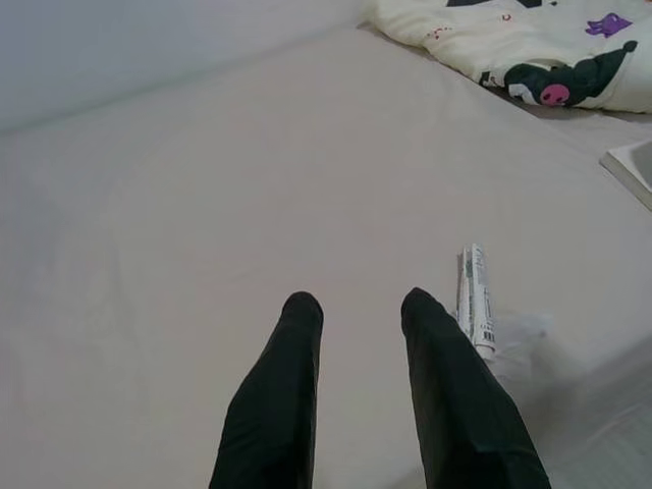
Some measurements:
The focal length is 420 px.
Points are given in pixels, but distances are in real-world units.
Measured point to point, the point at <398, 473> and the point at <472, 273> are 22.5 cm apart.
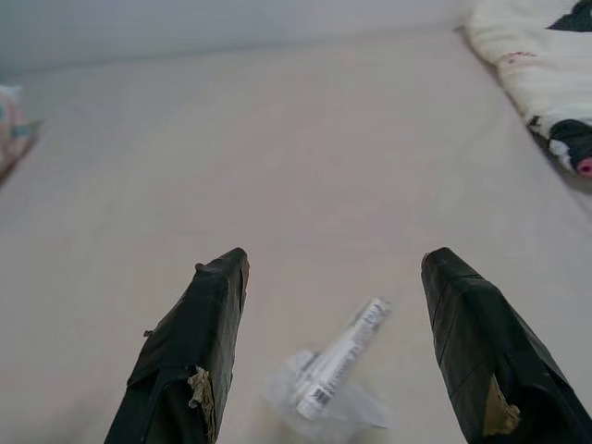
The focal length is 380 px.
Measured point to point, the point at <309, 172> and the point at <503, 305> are 50.3 cm apart.
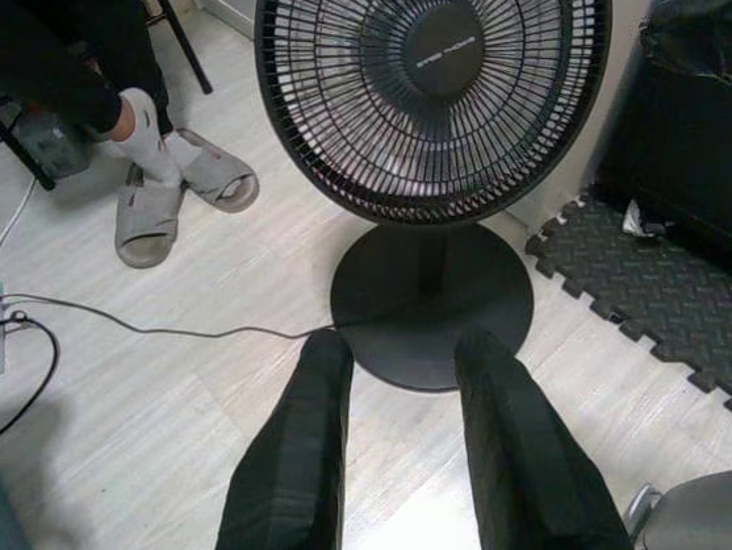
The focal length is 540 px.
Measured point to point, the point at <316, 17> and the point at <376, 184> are 16.4 cm apart.
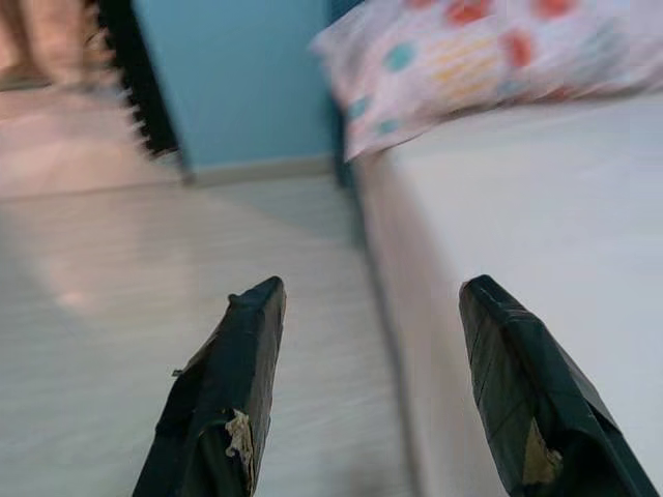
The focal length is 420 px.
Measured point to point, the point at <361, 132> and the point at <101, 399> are 74.5 cm apart.
